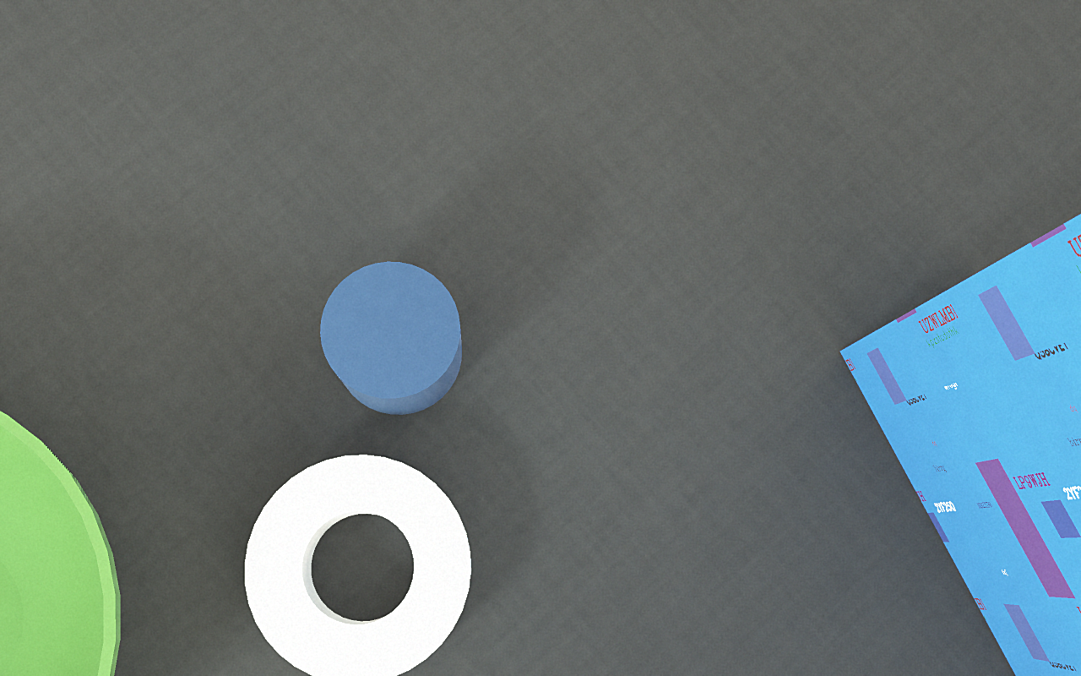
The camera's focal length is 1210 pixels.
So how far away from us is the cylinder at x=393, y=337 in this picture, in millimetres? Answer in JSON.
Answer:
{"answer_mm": 339}
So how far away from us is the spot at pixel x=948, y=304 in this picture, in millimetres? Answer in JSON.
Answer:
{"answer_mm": 299}
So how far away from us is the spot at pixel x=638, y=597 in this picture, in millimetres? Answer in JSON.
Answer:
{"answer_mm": 368}
